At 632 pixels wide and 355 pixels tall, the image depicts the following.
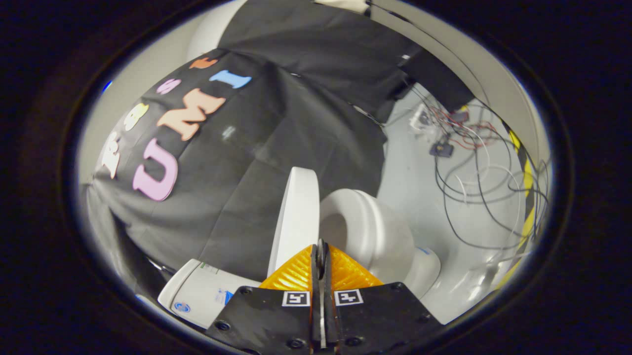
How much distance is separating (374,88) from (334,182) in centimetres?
78.0

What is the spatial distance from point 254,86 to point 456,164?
1.11 meters

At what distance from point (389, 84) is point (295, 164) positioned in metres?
0.88

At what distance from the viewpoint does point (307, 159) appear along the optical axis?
2.575 feet

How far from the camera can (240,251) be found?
554 millimetres

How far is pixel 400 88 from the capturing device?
0.84m

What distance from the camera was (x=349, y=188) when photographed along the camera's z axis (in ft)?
2.64

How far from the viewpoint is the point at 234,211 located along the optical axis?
596mm

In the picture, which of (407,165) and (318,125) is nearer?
(407,165)

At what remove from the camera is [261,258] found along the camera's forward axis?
57.9 centimetres

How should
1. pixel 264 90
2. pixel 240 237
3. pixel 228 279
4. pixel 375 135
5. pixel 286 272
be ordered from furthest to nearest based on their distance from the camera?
pixel 375 135, pixel 264 90, pixel 240 237, pixel 228 279, pixel 286 272

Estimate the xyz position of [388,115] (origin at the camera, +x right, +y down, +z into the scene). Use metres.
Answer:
(0.522, -0.596, 1.041)

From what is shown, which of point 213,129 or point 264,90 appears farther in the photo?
point 264,90

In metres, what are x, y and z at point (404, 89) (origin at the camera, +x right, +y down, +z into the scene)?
(0.602, -0.777, 0.843)

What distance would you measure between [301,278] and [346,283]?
0.03 meters

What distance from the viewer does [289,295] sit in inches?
2.48

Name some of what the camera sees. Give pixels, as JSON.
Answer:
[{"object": "bowl", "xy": [368, 231]}]

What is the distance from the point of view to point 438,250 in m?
0.35
